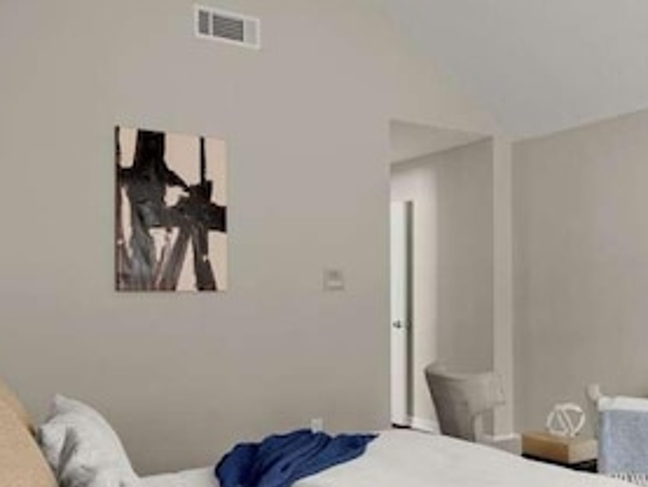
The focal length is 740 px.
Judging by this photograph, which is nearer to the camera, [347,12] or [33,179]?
[33,179]

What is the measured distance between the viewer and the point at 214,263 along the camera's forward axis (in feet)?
14.0

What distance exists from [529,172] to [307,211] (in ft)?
5.83

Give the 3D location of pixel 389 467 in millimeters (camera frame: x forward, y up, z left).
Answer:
(2257, -687, -207)

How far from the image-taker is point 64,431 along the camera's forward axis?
1682 mm

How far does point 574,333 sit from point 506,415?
916 millimetres

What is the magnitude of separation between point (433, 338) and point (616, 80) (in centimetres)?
263

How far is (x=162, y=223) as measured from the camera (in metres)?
4.17

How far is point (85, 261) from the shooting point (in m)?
4.01

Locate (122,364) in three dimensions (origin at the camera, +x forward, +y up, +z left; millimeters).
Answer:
(4053, -624, 993)

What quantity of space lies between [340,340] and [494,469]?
2462 millimetres

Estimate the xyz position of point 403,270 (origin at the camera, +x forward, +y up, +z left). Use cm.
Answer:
(656, -24, -73)

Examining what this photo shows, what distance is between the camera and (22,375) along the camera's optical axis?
3.86m

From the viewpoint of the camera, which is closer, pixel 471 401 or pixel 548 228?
pixel 471 401

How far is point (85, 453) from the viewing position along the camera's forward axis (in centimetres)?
156

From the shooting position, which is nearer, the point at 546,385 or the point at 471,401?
the point at 471,401

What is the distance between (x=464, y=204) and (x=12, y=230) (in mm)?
3139

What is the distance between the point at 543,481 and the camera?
6.64ft

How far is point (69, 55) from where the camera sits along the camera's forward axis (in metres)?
4.04

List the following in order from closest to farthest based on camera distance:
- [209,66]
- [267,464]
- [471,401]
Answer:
[267,464] → [471,401] → [209,66]

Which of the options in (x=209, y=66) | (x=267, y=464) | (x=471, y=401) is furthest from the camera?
(x=209, y=66)

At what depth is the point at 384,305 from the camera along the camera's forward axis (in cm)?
475

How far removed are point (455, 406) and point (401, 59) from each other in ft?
7.90
